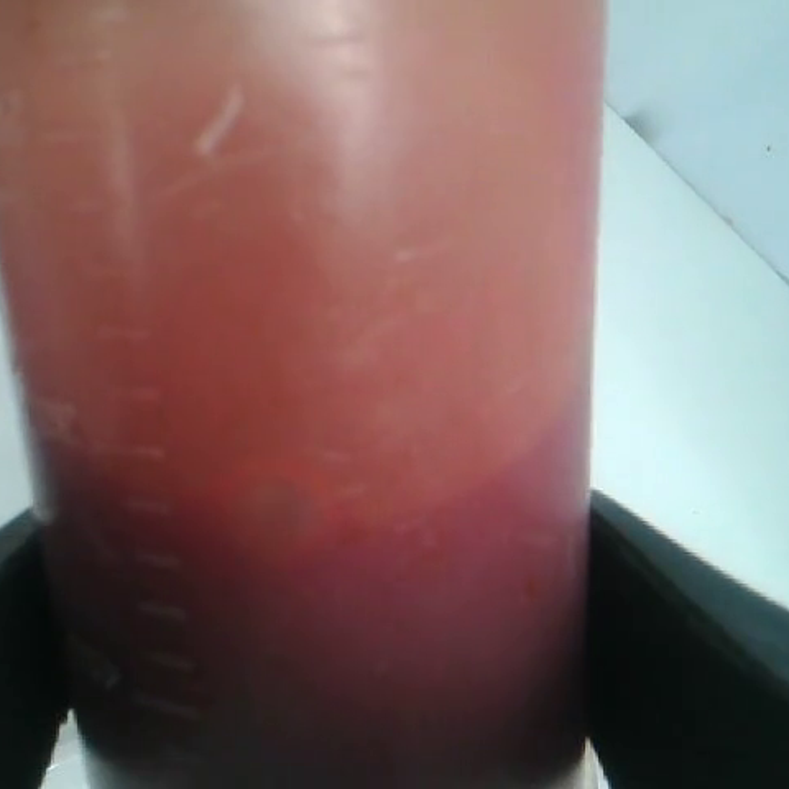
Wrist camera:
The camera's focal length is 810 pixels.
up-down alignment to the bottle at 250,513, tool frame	3.4 centimeters up
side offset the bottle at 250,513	0.8 centimeters to the left
